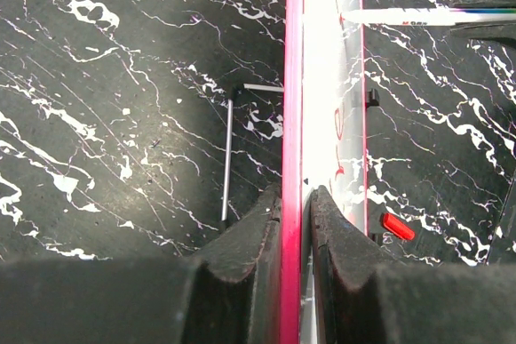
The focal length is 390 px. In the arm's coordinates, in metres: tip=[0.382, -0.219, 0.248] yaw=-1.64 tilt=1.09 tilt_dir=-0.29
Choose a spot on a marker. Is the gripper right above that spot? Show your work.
Marker: pixel (441, 17)
Going straight down, the gripper lands at: (203, 202)
Gap right in the image ≈ 0.105 m
Gap up in the image ≈ 0.108 m
Image right, in the arm's axes = (cos(yaw), sin(yaw)) = (cos(-1.64), sin(-1.64)) = (-0.069, -0.998)
Image up, in the arm's axes = (-sin(yaw), cos(yaw)) = (0.998, -0.069)
Move = gap right × image right + gap up × image up = 0.105 × (-0.069, -0.998) + 0.108 × (0.998, -0.069) = (0.101, -0.112) m
Target = tip + move = (0.382, -0.219) + (0.101, -0.112) = (0.483, -0.331) m
Distance to move = √(0.101² + (-0.112)²) = 0.151 m
Lined up (within 0.02 m)? 0.151 ≥ 0.02, so no
